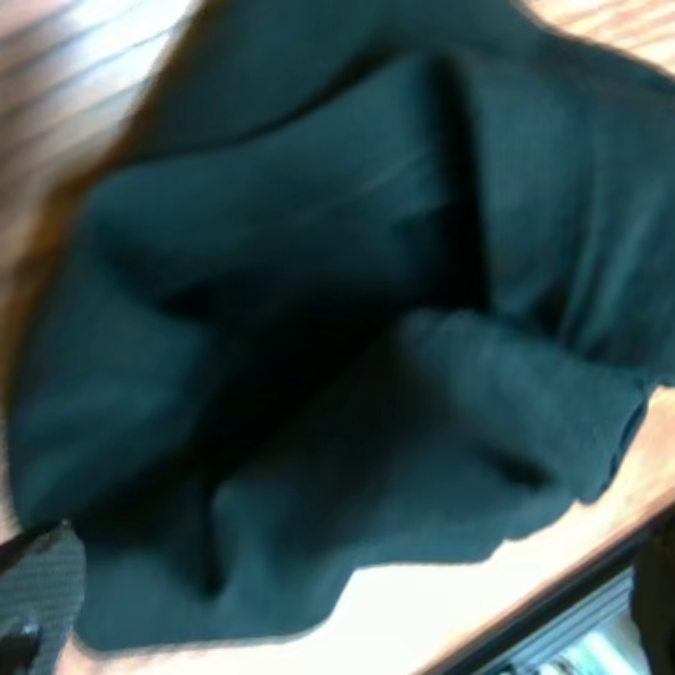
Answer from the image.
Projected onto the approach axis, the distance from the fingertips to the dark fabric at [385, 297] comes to 4 in.
